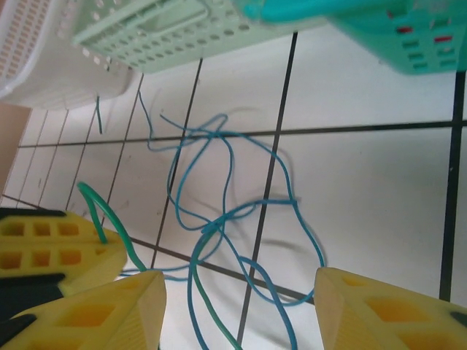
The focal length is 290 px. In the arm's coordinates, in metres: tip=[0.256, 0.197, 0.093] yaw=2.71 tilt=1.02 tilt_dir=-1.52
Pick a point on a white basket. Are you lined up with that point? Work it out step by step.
White basket: pixel (47, 73)
Going straight down, the gripper lands at: (331, 287)
Gap right in the picture: about -0.215 m
Gap up in the picture: about 0.199 m
Picture right, in the arm's axes = (cos(yaw), sin(yaw)) = (cos(2.71), sin(2.71)) = (-0.908, 0.418)
Picture up, in the arm's axes = (-sin(yaw), cos(yaw)) = (-0.418, -0.908)
Move = gap right * picture right + gap up * picture up = -0.215 * (-0.908, 0.418) + 0.199 * (-0.418, -0.908) = (0.112, -0.271) m
Target = tip + move = (0.256, 0.197) + (0.112, -0.271) = (0.368, -0.074) m
Length of the move = sqrt(0.112^2 + (-0.271)^2) = 0.293 m
Lined up (within 0.02 m)? 0.293 >= 0.02, so no
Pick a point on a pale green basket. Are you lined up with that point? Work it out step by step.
Pale green basket: pixel (153, 36)
Going straight down, the gripper lands at: (331, 287)
Gap right in the picture: about -0.102 m
Gap up in the picture: about 0.202 m
Picture right, in the arm's axes = (cos(yaw), sin(yaw)) = (cos(2.71), sin(2.71)) = (-0.908, 0.418)
Picture up, in the arm's axes = (-sin(yaw), cos(yaw)) = (-0.418, -0.908)
Move = gap right * picture right + gap up * picture up = -0.102 * (-0.908, 0.418) + 0.202 * (-0.418, -0.908) = (0.008, -0.226) m
Target = tip + move = (0.256, 0.197) + (0.008, -0.226) = (0.264, -0.029) m
Length of the move = sqrt(0.008^2 + (-0.226)^2) = 0.226 m
Lined up (within 0.02 m)? 0.226 >= 0.02, so no
